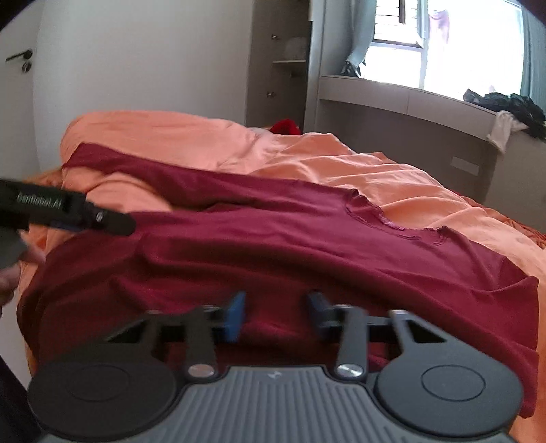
farther object (the surface at (186, 104) | the surface at (134, 150)) = surface at (186, 104)
depth order the surface at (399, 183) vs the surface at (297, 88) - farther = surface at (297, 88)
camera range to the surface at (166, 55) (meters) = 1.27
the surface at (446, 144) observed depth (meters) = 1.60
viewer distance to the surface at (455, 71) (meters) = 1.44
